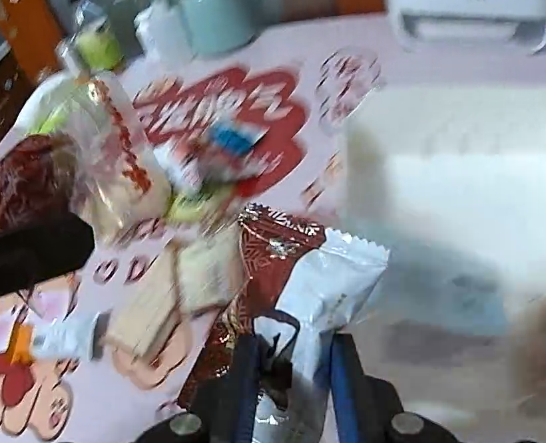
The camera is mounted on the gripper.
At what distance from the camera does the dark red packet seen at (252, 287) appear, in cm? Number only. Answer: 12.1
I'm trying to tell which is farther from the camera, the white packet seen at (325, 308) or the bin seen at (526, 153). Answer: bin
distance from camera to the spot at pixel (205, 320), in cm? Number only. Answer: 35.5
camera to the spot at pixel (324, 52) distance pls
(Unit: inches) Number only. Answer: 23.9
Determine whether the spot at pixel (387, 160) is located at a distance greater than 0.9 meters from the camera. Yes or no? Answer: no
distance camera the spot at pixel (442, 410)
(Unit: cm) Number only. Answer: 21.5
